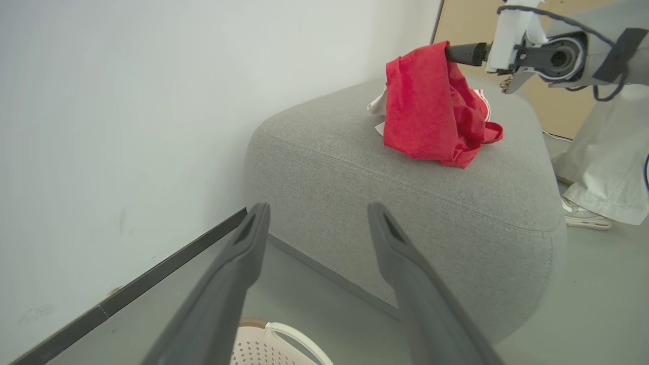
(1) what depth is the spot at <194, 54> at
Tell me briefly.
Solution: The camera depth at the spot at <194, 54> is 16.9 in.
(2) Can you tell if the shoe near <580, 218> is closer to the camera than the seat near <405, 203>? Reply YES or NO.
Solution: NO.
(3) Is the spot at <169, 126> nearer the camera than the spot at <391, 226>, or is it the reverse? Use a full sentence.
Solution: Between the spot at <169, 126> and the spot at <391, 226>, the lens is nearest to the spot at <391, 226>.
(4) Any idea how far the seat near <405, 203> is from the spot at <418, 232>? Use a full sentence.
Solution: The direct distance between the seat near <405, 203> and the spot at <418, 232> works out to 1.7 in.
(5) distance the shoe near <580, 218> and the spot at <391, 226>
Use a full sentence.
Solution: A string stretched from the shoe near <580, 218> to the spot at <391, 226> would measure 40.6 in.
(6) Would you say the spot at <292, 228> is behind the spot at <396, 34>, depth-wise, from the camera's view? Reply YES or NO.
Solution: NO.
(7) Find the distance between the spot at <70, 228> and the camera. Use a full sentence.
Solution: The z-distance from the camera to the spot at <70, 228> is 14.4 in.
(8) Has the spot at <418, 232> got more than 9 in of space between it and the camera? Reply YES or NO.
Solution: YES.
